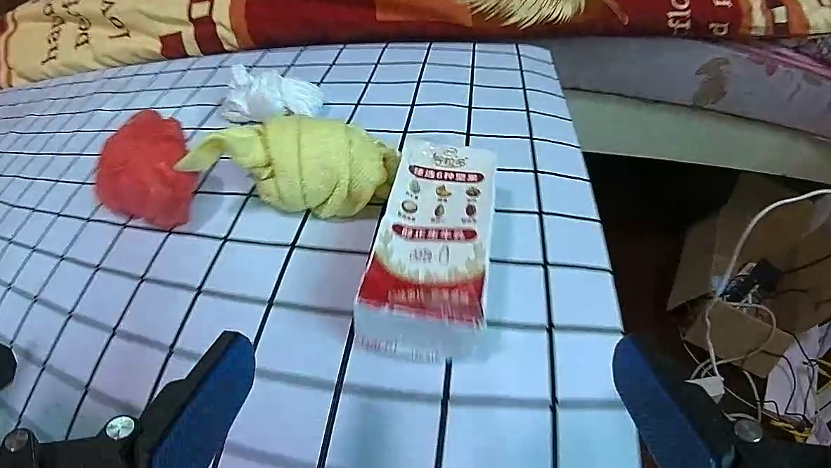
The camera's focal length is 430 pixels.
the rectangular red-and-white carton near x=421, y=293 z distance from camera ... 6.6 in
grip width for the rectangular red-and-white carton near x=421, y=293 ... 1.9 in
